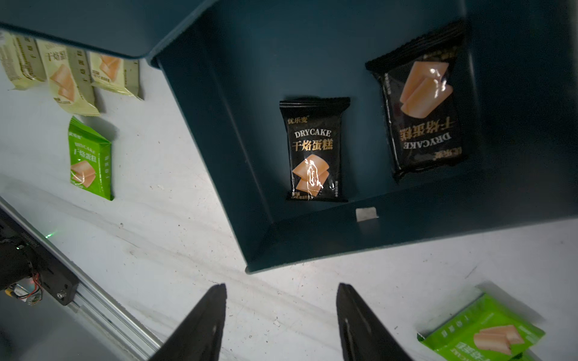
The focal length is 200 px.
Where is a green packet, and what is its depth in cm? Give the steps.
Location: (91, 161)
Endpoints: (70, 159), (110, 157)
Apparent size = √((110 - 70)² + (159 - 157)²) = 40 px
Actual size ≈ 4.6 cm
Depth = focal length · actual size / apparent size = 200 · 4.6 / 40 = 23.0 cm
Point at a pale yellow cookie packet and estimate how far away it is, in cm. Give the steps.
Location: (113, 72)
Endpoints: (90, 71), (139, 79)
Apparent size = √((139 - 90)² + (79 - 71)²) = 50 px
Actual size ≈ 4.6 cm
Depth = focal length · actual size / apparent size = 200 · 4.6 / 50 = 18.4 cm
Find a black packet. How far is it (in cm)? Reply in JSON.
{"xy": [312, 115], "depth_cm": 16.6}
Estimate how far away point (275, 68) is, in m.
0.17
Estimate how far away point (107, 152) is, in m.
0.23
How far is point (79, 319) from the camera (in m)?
0.36
